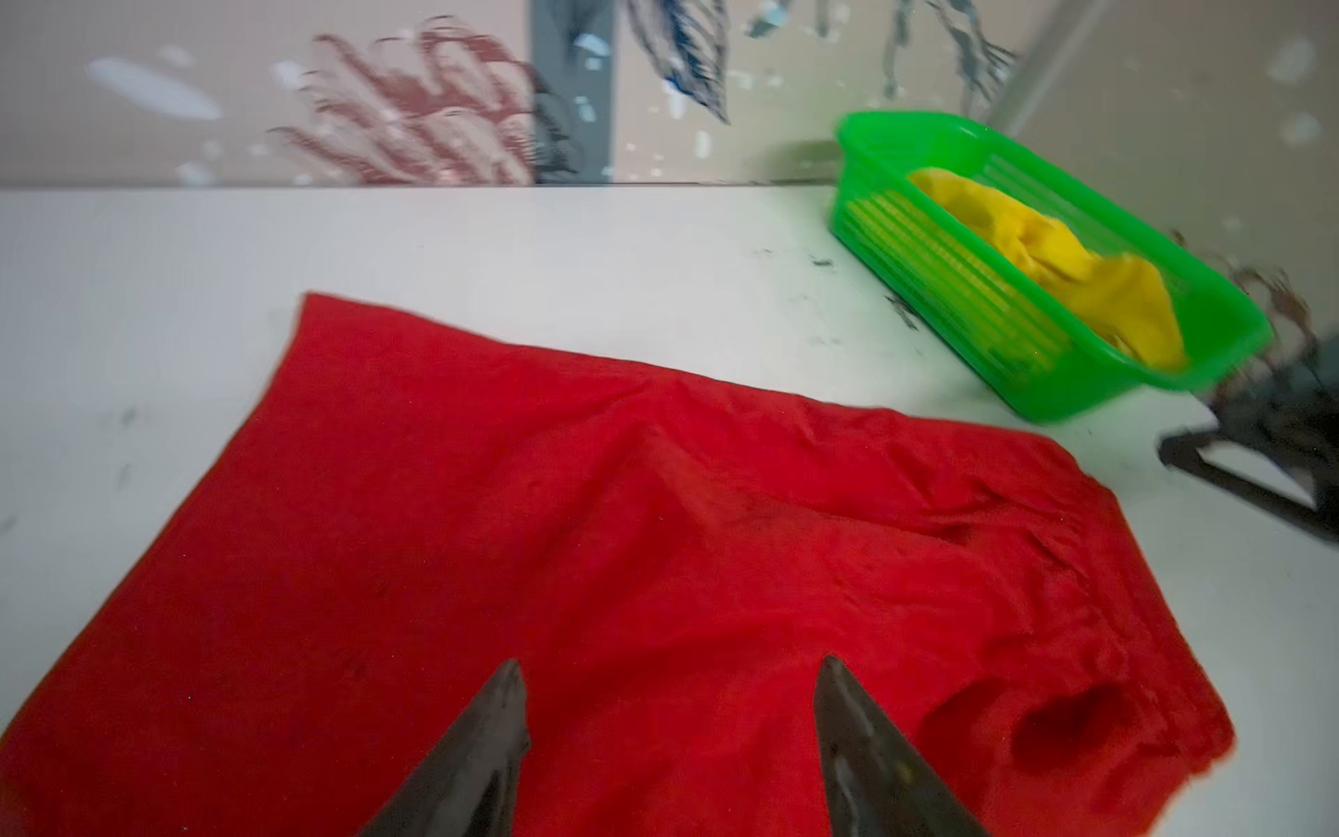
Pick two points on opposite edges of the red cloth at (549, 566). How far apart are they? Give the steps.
True size ≈ 53.1 cm
Edges: (135, 566), (1146, 566)
Size in pixels = 1146 - 135 = 1011 px
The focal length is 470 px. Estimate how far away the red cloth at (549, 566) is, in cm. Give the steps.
Distance = focal length · true size / size in pixels = 470 · 53.1 / 1011 = 24.7 cm
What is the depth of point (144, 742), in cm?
18.1
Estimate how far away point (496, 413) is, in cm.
30.1
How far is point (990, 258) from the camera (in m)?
0.374
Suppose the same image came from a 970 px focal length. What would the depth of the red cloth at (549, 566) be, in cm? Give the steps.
Distance = focal length · true size / size in pixels = 970 · 53.1 / 1011 = 50.9 cm
